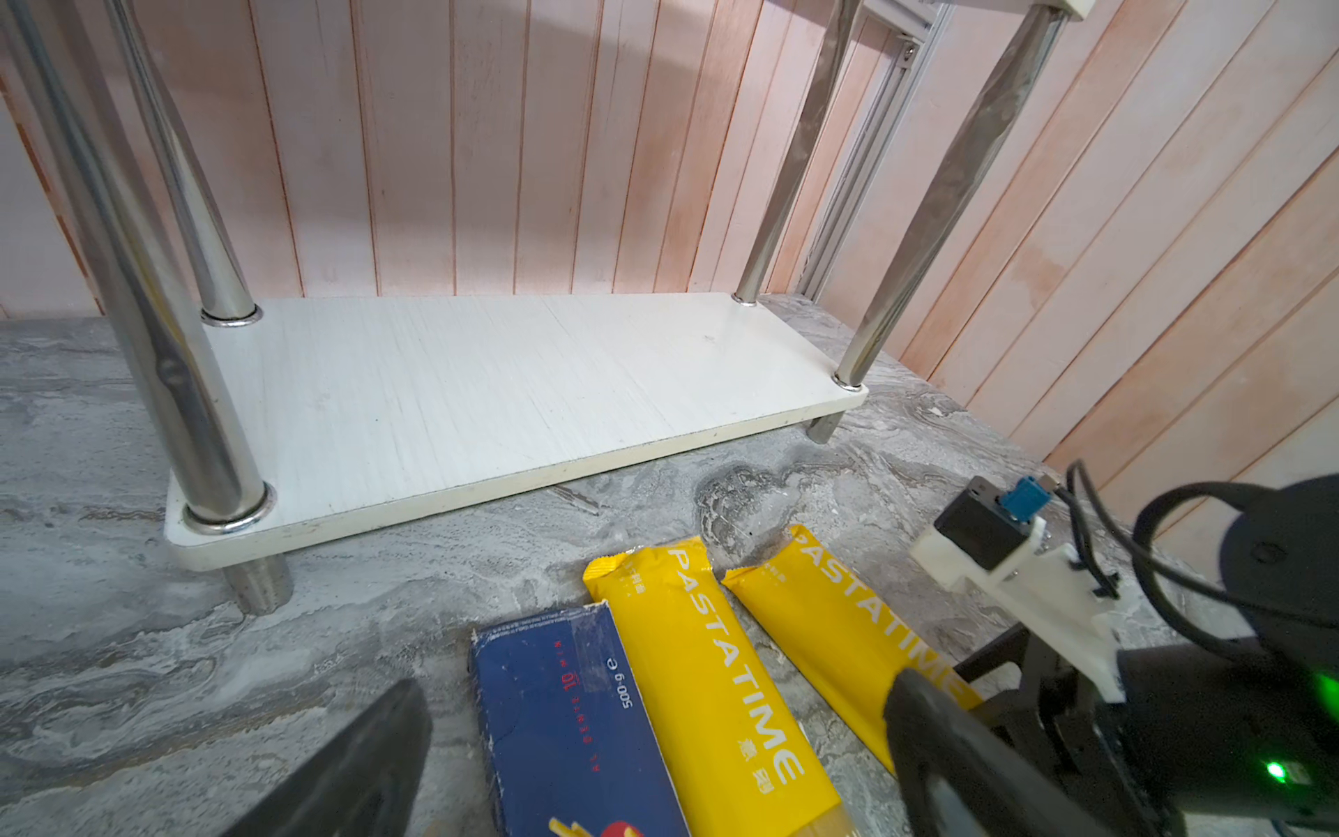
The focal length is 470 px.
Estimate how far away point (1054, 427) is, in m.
0.637
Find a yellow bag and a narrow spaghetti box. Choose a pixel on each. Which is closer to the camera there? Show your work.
Yellow bag: at (848, 643), depth ≈ 27.5 cm
Narrow spaghetti box: at (579, 774), depth ≈ 18.7 cm
Comparison: 18.7 < 27.5
Closer: narrow spaghetti box
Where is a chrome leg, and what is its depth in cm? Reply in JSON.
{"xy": [820, 94], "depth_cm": 43.1}
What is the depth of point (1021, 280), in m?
0.637
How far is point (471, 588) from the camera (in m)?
0.275
